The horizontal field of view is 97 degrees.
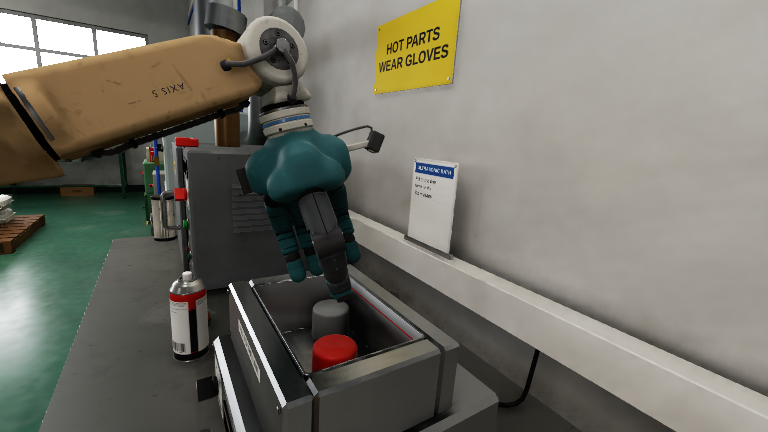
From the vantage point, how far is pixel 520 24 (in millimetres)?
658

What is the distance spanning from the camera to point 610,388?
1.610ft

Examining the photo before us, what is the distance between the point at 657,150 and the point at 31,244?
4.919m

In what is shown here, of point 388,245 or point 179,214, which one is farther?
point 179,214

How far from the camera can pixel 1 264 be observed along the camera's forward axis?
2.930 metres

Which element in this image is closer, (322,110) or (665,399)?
(665,399)

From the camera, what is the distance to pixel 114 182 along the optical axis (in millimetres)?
6216

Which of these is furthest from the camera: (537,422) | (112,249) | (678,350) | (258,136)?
(258,136)

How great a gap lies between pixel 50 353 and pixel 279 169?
2404 mm

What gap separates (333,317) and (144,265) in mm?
902

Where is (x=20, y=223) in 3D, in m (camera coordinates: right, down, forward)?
(-3.914, 0.081, 3.687)

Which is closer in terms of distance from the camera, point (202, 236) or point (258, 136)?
point (202, 236)

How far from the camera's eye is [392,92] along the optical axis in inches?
40.45

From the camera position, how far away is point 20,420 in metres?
1.447

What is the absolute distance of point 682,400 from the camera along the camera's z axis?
422 mm

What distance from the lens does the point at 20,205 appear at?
4.879 m

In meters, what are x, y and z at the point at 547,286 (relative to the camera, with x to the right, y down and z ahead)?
(0.308, 0.133, 0.644)

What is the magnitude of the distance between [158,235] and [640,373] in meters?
1.554

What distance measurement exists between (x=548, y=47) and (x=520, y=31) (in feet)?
0.250

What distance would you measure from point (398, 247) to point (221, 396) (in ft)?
1.718

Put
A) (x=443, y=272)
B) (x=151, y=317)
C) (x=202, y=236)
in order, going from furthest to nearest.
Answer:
(x=202, y=236) > (x=151, y=317) > (x=443, y=272)

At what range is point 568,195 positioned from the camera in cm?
60.0

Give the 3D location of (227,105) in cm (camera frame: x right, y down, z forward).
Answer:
(-17.0, -12.0, 37.3)
